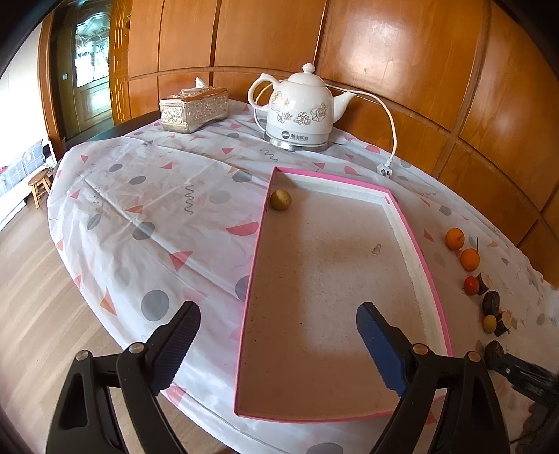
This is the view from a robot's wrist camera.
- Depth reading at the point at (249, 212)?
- 10.4 inches
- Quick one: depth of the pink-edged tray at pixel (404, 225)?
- 9.8 inches
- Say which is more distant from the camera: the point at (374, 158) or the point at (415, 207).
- the point at (374, 158)
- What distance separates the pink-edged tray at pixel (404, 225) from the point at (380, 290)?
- 4.1 inches
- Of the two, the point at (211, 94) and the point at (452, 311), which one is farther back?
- the point at (211, 94)
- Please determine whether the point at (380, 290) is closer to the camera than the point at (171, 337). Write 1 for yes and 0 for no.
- 0
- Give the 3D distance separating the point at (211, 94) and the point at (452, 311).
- 25.9 inches
